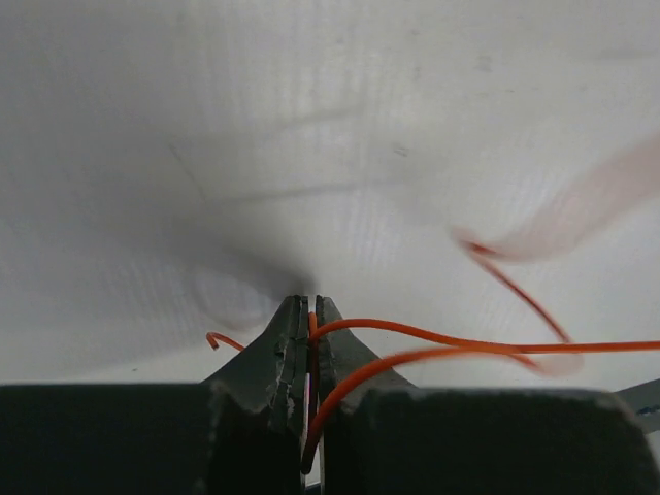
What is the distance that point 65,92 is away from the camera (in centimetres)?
8.5

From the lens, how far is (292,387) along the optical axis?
78 millimetres

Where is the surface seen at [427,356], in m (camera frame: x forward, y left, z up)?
(0.197, -0.043, -0.048)

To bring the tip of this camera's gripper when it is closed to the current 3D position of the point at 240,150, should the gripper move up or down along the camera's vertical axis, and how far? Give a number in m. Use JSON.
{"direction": "up", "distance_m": 0.043}

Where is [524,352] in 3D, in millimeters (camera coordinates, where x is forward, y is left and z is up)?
(222, -96, -52)

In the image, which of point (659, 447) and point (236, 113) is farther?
point (659, 447)

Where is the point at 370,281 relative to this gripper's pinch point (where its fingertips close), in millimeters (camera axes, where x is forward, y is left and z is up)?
(2, -19, 9)

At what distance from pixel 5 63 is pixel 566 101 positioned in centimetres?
13.3

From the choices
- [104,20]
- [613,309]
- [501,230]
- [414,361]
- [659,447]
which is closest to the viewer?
[104,20]

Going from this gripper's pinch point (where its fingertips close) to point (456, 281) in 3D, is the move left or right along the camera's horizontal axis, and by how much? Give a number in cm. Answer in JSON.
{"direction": "right", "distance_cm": 5.2}

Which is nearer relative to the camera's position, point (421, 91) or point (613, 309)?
point (421, 91)

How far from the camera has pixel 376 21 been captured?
0.09 meters

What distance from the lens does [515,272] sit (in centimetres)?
17.5

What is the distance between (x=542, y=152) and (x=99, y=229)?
125 millimetres

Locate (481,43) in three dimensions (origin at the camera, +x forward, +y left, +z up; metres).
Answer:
(0.105, -0.035, 0.048)

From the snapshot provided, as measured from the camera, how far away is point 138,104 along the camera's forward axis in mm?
90

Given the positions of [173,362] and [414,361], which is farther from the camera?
[414,361]

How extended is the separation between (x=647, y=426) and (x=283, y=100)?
0.49 metres

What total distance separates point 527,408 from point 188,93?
0.282 ft

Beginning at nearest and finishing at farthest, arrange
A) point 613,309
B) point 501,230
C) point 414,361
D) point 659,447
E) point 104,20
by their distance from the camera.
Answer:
point 104,20
point 501,230
point 414,361
point 613,309
point 659,447

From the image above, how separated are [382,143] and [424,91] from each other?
0.053ft

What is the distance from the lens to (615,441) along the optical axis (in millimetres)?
31

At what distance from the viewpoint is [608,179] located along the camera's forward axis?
0.15 m

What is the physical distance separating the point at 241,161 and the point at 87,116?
0.110ft

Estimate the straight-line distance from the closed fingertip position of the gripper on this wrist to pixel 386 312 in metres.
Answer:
0.03

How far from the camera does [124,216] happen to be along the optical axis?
106mm

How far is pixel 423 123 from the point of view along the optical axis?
0.12 meters
